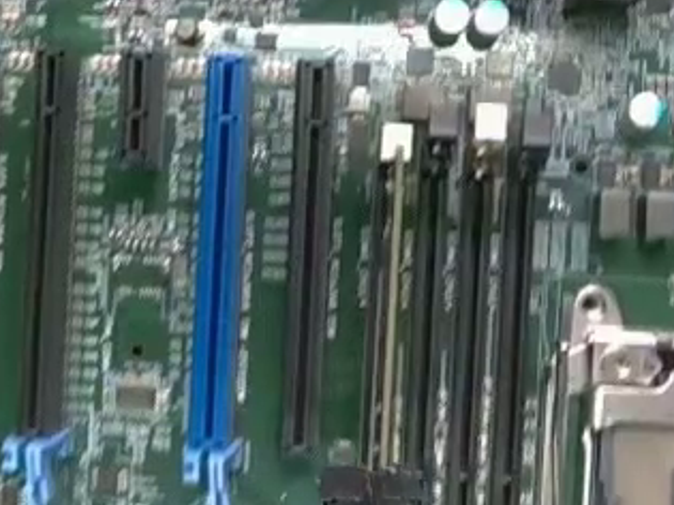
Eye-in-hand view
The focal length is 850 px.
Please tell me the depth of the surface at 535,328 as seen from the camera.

roughly 19.9 centimeters

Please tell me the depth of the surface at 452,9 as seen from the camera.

roughly 19.1 centimeters

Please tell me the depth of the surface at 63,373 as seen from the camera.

roughly 20.0 centimeters

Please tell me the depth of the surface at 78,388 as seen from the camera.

roughly 20.1 centimeters

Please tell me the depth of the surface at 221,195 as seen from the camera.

roughly 19.3 centimeters

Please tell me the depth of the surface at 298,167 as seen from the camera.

roughly 19.1 centimeters

